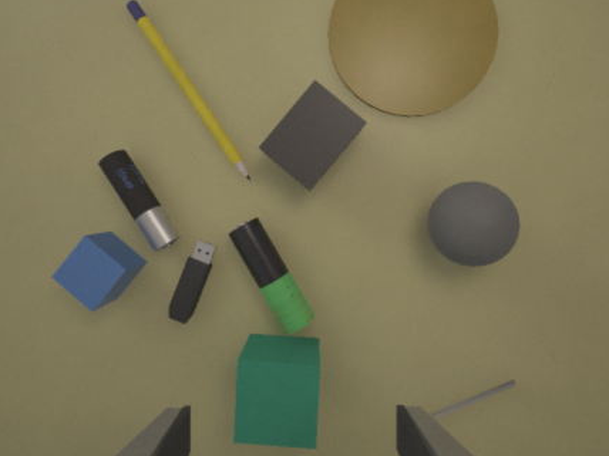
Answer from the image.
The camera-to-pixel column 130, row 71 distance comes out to 259 millimetres.
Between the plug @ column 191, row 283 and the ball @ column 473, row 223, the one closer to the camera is the ball.
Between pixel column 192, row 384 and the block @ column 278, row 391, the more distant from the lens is pixel column 192, row 384.
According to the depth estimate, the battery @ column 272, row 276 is 246 millimetres from the camera.
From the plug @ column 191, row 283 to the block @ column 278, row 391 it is 83 millimetres.
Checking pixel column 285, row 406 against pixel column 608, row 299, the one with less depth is pixel column 285, row 406.
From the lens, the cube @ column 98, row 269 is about 237 millimetres away.
